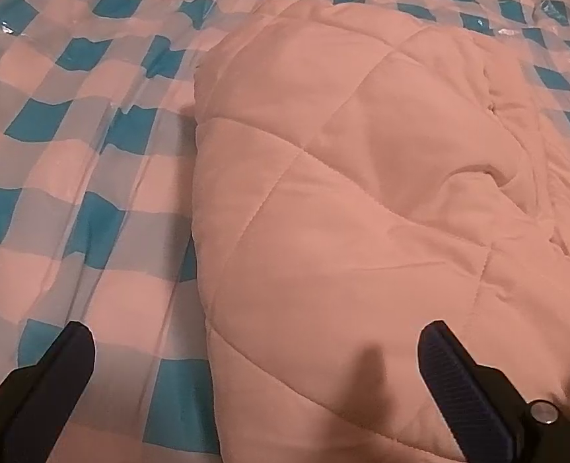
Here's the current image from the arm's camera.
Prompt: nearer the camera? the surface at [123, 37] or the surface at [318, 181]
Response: The surface at [318, 181] is closer.

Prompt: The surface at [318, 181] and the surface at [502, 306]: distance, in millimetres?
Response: ~99 millimetres

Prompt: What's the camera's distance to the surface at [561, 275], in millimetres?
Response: It's about 166 millimetres away.

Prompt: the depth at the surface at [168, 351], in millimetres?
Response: Looks like 238 millimetres.

